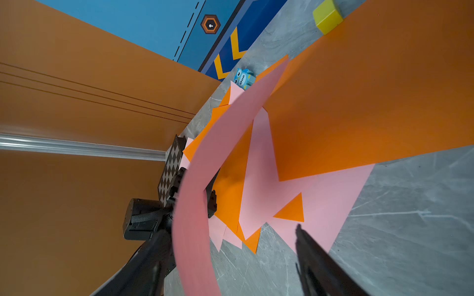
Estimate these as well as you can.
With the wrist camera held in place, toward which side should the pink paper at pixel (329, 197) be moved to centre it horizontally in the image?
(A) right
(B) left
B
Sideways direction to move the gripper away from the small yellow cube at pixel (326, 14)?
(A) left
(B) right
A
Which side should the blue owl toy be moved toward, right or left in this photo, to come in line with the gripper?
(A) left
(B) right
A
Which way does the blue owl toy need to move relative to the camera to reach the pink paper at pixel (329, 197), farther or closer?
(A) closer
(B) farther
A
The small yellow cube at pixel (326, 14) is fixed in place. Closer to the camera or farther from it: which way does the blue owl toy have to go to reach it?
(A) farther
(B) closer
B
